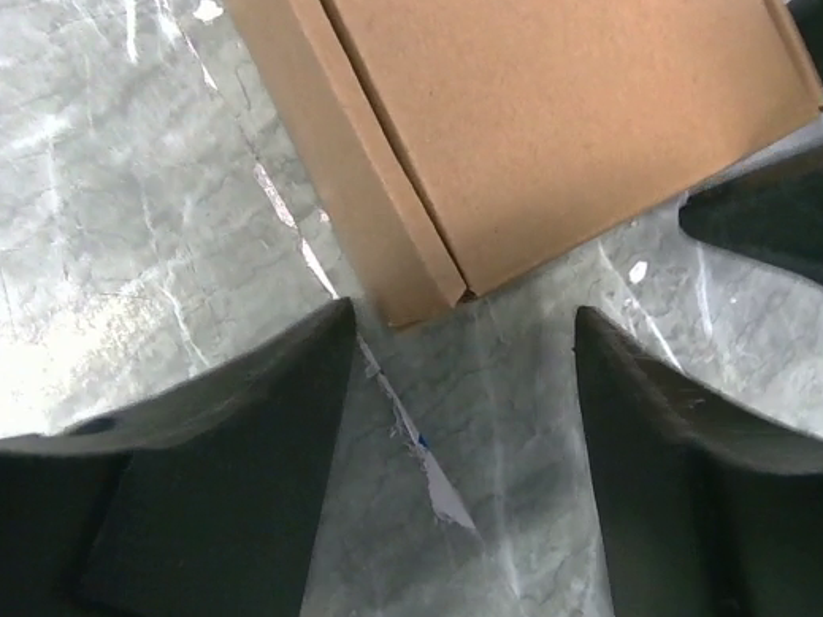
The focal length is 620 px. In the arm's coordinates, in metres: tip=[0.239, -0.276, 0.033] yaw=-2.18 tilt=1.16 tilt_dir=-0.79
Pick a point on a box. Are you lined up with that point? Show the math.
Box: pixel (508, 54)
Spot straight below the gripper: (435, 327)
Gap right in the image ≈ -0.008 m (measured parallel to the ground, though from here the point appears right of the landing spot)
Gap up in the image ≈ 0.046 m
Image right, in the arm's axes = (cos(yaw), sin(yaw)) = (cos(-2.18), sin(-2.18)) = (-0.572, -0.820)
Image up, in the arm's axes = (-sin(yaw), cos(yaw)) = (0.820, -0.572)
Move = gap right × image right + gap up × image up = -0.008 × (-0.572, -0.820) + 0.046 × (0.820, -0.572) = (0.042, -0.020) m
New position = tip + move = (0.239, -0.276) + (0.042, -0.020) = (0.281, -0.296) m
Distance to move = √(0.042² + (-0.020)²) = 0.047 m
Lined up (within 0.02 m)? 0.047 ≥ 0.02, so no
